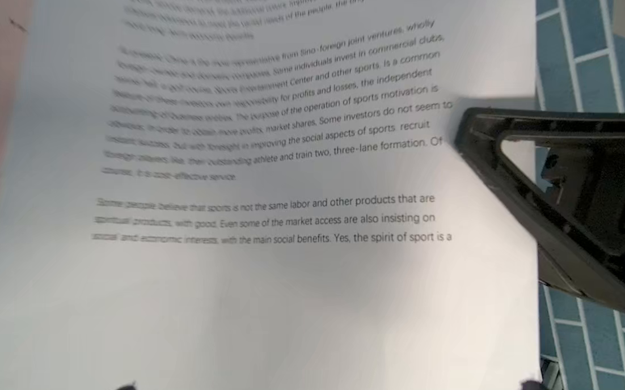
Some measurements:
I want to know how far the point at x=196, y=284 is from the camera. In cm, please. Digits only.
17.3
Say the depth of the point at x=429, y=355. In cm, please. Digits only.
14.9
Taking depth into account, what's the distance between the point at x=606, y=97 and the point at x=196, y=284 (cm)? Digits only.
53.5
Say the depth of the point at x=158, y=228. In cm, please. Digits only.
17.3
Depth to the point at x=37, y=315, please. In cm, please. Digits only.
14.9
